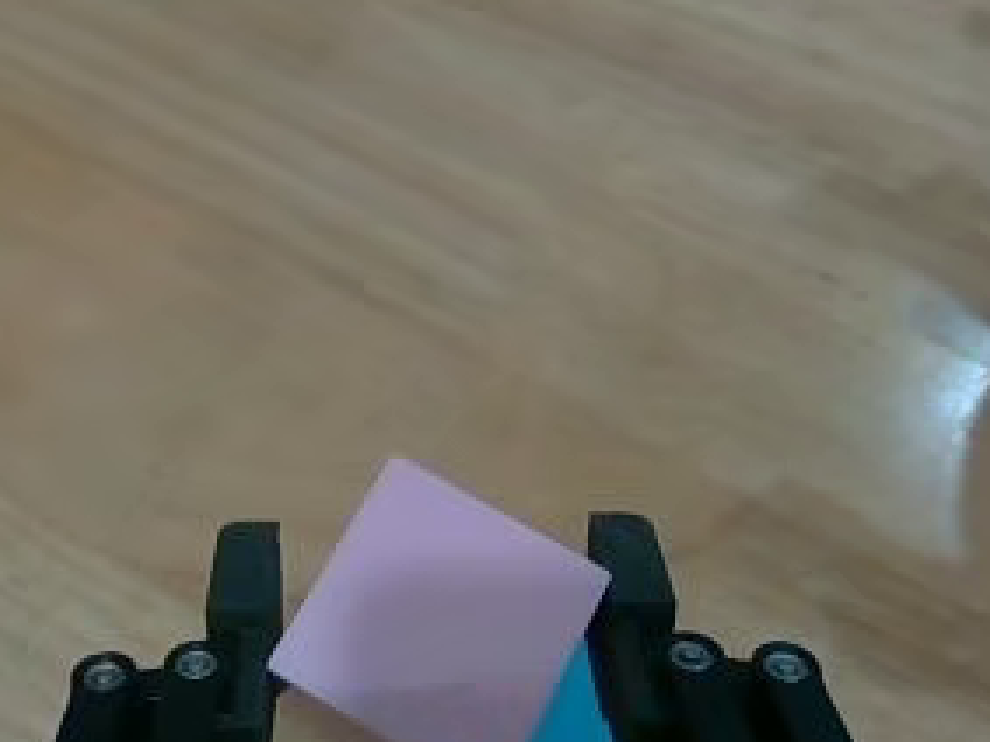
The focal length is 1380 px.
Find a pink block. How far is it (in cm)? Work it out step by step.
Position in the image: (439, 631)
Opposite edges: (330, 561), (552, 688)
Apparent size = √((552 - 330)² + (688 - 561)²) = 256 px
True size ≈ 2.9 cm
Distance = focal length × true size / apparent size = 1380 × 2.9 / 256 = 15.6 cm
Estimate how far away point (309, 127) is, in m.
0.330
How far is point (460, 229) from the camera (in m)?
0.315
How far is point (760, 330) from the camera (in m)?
0.298
